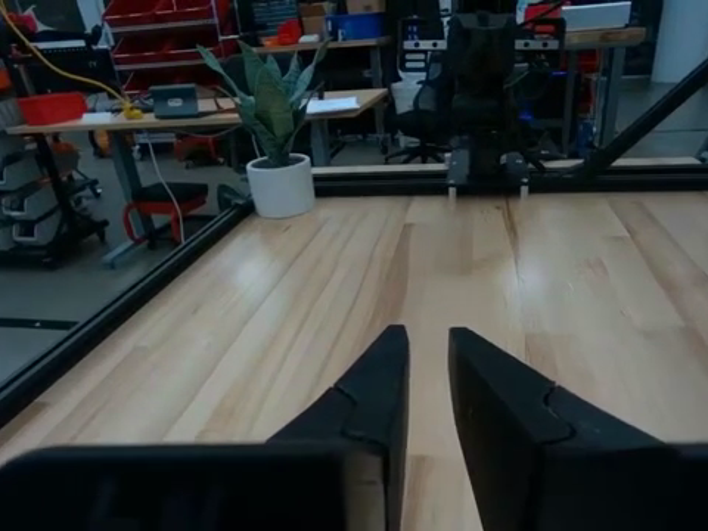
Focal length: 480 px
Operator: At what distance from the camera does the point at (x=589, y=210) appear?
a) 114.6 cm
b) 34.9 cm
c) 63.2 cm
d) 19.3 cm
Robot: c)
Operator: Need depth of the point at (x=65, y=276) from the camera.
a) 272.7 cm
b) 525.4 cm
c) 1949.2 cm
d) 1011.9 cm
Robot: a)
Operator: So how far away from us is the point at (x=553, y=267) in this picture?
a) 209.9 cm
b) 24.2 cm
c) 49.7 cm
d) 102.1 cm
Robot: c)
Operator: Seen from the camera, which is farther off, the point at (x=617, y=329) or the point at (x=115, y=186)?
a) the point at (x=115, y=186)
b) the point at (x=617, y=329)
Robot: a)
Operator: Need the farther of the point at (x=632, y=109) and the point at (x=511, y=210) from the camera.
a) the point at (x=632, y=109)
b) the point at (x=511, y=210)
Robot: a)
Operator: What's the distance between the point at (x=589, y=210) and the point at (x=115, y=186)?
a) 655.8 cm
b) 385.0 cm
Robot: b)
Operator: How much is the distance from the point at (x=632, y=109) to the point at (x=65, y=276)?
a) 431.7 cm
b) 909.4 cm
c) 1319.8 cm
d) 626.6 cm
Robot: a)
